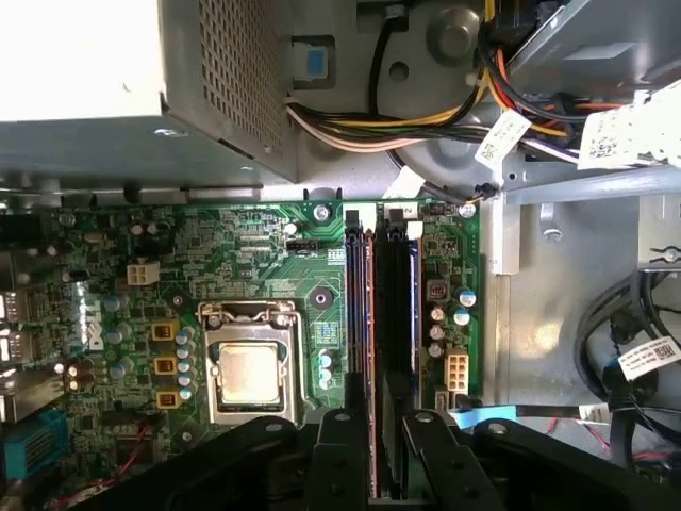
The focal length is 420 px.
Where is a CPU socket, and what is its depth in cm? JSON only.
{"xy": [251, 338], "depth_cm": 21.5}
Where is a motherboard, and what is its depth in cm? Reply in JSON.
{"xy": [168, 325], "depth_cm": 21.3}
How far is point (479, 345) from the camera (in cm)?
22.5
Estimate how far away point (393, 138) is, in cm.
20.6
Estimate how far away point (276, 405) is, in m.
0.219
